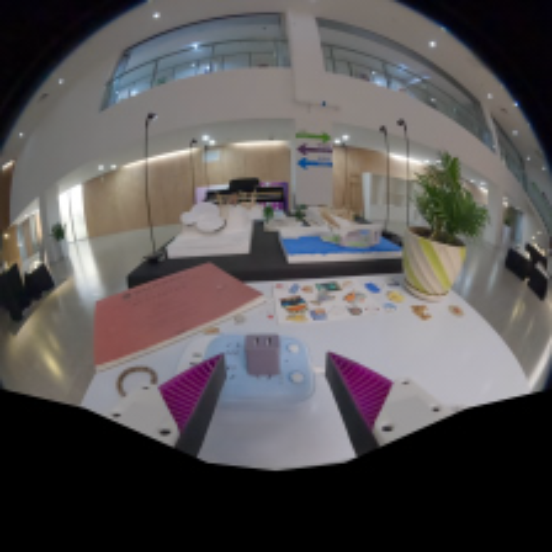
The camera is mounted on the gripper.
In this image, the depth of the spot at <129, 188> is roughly 13.7 ft.
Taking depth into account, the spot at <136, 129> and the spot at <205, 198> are 6.2 ft apart.
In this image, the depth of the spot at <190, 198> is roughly 15.3 ft.
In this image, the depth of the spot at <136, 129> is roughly 7.6 ft.
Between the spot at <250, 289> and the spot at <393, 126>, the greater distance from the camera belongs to the spot at <393, 126>.
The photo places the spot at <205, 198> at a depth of 11.0 ft.
